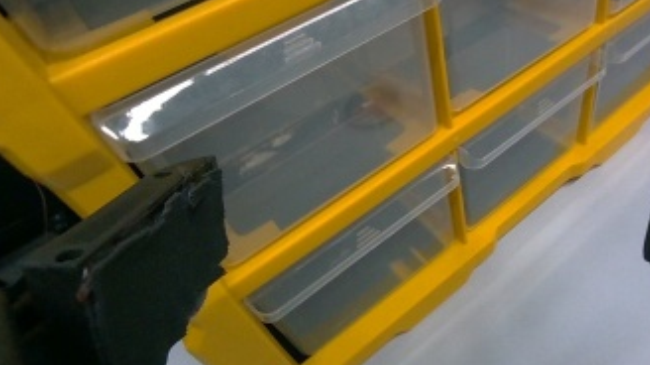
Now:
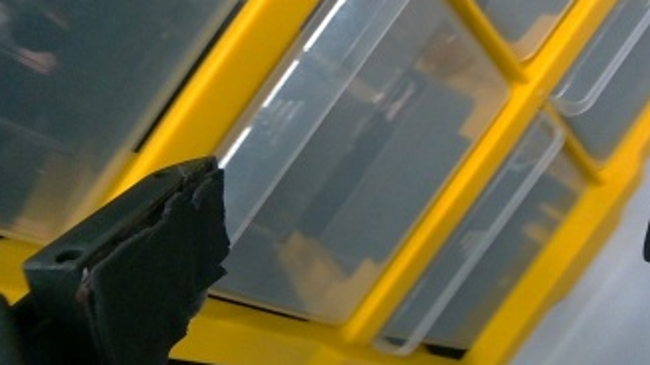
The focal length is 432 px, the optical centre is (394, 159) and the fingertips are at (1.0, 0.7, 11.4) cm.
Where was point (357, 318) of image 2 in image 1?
[239, 271]
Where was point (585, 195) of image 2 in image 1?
[449, 247]
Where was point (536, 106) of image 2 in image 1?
[448, 148]
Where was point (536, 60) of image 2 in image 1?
[460, 115]
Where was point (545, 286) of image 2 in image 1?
[390, 319]
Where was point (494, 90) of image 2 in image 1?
[423, 125]
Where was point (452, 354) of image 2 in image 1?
[295, 356]
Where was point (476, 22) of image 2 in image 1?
[437, 67]
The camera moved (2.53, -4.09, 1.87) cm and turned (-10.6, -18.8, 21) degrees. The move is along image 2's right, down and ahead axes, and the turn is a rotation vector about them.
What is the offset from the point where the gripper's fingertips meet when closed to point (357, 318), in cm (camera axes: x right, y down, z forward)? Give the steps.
In image 1: (239, 271)
Lens distortion: small
With the camera's turn undone = (239, 271) rotated by (10.6, 18.8, -21) degrees = (419, 206)
Parallax in y = 206 - 318 = -112 px
Pixels from centre = 206 - 159 = 47 px
Depth = (focal length * move down - pixels from centre * move ahead) / parallax = (432 * (-4.09) - 47 * 1.87) / (-112) = (-1766.88 - 87.89) / (-112) = -1854.77 / (-112) = 16.6 cm
Right of the camera = (x - centre x) * depth / focal length = (357 - 394) * 16.6 / 432 = -1.4 cm
Down from the camera = (y - centre y) * depth / focal length = (318 - 159) * 16.6 / 432 = 6.1 cm
From the fingertips = (right, down, depth) - fingertips = (-1.4, 6.1, 16.6) - (1.0, 0.7, 11.4) = (-2.4, 5.4, 5.2) cm
Between the fingers? no
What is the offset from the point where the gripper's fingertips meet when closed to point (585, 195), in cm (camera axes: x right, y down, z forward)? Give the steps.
In image 1: (449, 247)
Lens distortion: small
With the camera's turn undone = (449, 247) rotated by (10.6, 18.8, -21) degrees = (617, 117)
Parallax in y = 117 - 195 = -78 px
Pixels from centre = 117 - 159 = -42 px
Depth = (focal length * move down - pixels from centre * move ahead) / parallax = (432 * (-4.09) - (-42) * 1.87) / (-78) = (-1766.88 - (-78.54)) / (-78) = -1688.34 / (-78) = 21.6 cm
Right of the camera = (x - centre x) * depth / focal length = (585 - 394) * 21.6 / 432 = 9.6 cm
Down from the camera = (y - centre y) * depth / focal length = (195 - 159) * 21.6 / 432 = 1.8 cm
From the fingertips = (right, down, depth) - fingertips = (9.6, 1.8, 21.6) - (1.0, 0.7, 11.4) = (8.6, 1.1, 10.2) cm
Between the fingers? no
